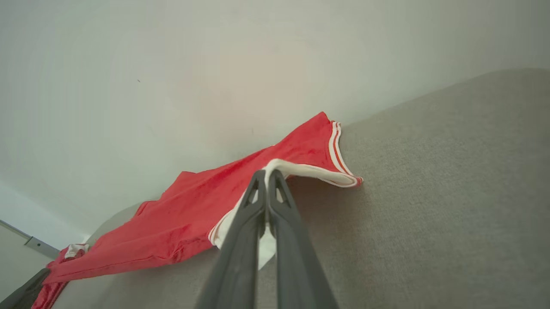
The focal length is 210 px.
How far away does the point at (162, 286) sit from the point where this was shot?
Roughly 281 millimeters.
Which object lies further away from the lens, the point at (380, 258) or the point at (197, 28)?
The more distant is the point at (197, 28).
What's the z-distance of the point at (486, 204) from the camera?
Roughly 172 millimeters from the viewpoint.
depth of the point at (203, 136)
The camera is 605 millimeters from the point at (203, 136).
Say the depth of the point at (410, 189).
It's roughly 215 millimeters from the lens.
How far back from the lens is the point at (473, 251)?
154 millimeters or so.
What distance separates the point at (162, 286) from the point at (197, 28)?
Approximately 488 millimeters.
How far apart are the point at (410, 189) and the point at (380, 258) in real space, point to point?
Around 81 millimeters, point to point.
